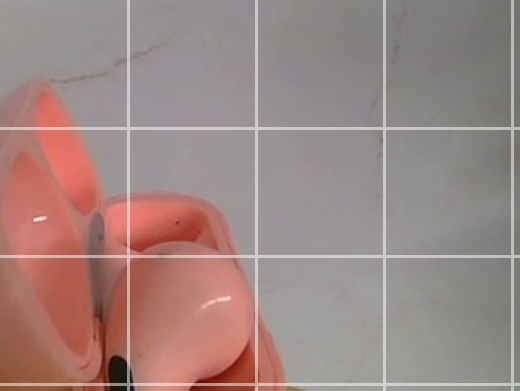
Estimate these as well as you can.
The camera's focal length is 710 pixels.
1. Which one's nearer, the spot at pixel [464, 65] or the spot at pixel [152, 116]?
spot at pixel [152, 116]
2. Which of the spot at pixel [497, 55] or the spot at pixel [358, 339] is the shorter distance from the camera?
spot at pixel [358, 339]
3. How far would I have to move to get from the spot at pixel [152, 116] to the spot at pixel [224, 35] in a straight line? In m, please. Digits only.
0.063
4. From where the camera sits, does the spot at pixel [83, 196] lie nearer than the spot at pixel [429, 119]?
yep
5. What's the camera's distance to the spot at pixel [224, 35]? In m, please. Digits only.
0.331
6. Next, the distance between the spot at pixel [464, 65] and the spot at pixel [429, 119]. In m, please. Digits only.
0.049
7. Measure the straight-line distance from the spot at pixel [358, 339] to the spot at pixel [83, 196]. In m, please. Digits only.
0.197
